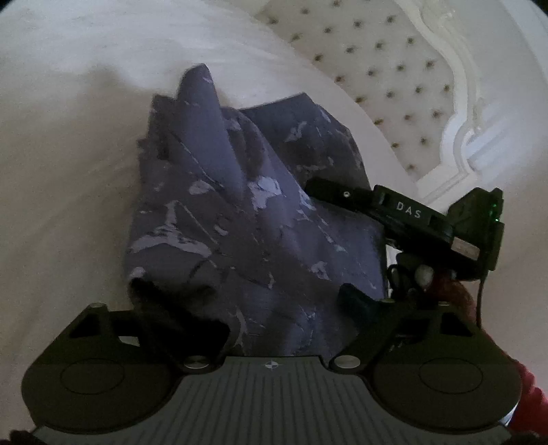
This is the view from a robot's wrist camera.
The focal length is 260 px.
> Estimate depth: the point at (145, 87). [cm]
21.5 cm
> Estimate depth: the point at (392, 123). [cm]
105.0 cm
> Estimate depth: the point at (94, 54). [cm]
17.7 cm
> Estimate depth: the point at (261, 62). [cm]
53.9 cm
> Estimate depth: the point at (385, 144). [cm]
102.8 cm
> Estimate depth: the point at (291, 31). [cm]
93.2 cm
